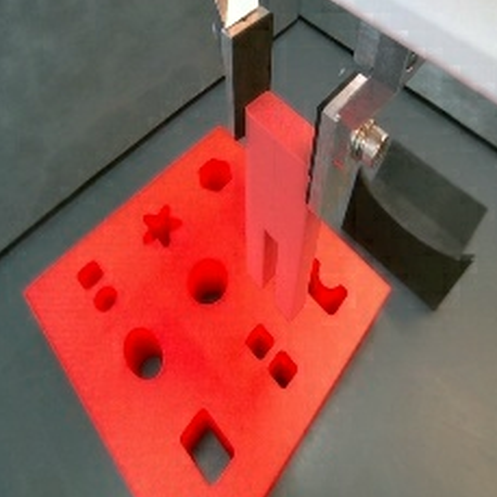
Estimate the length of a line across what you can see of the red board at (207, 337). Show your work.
True span ≈ 22.9 cm
Edge pixels: (97, 228), (303, 433)
Span in pixels = √((303 − 97)² + (433 − 228)²) = 291 px
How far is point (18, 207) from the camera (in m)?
0.36
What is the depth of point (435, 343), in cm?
33.5
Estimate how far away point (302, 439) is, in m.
0.29
